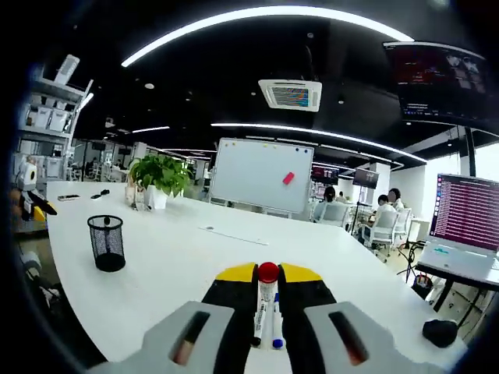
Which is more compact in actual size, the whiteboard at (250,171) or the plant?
the plant
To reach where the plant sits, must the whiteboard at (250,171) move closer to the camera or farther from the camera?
closer
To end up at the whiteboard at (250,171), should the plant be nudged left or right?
right
